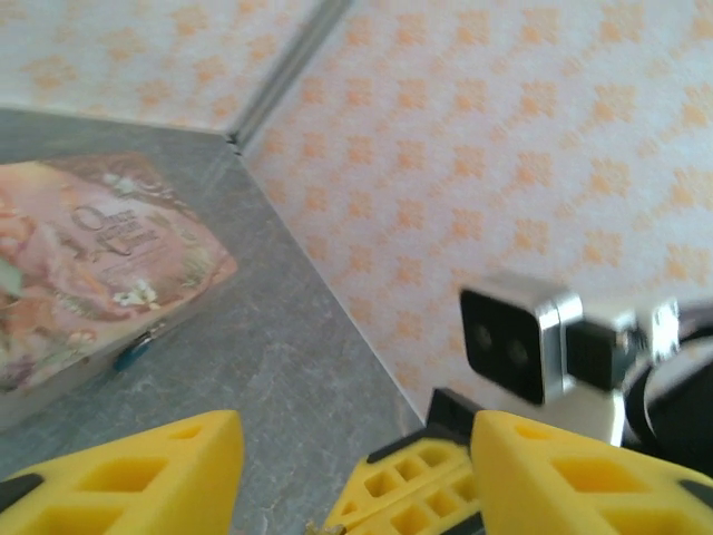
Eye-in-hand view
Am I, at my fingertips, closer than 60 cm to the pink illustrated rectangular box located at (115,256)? yep
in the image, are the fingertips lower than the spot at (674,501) nope
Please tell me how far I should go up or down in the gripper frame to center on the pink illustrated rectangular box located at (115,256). 8.5 cm down
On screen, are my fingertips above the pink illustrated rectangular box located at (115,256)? nope
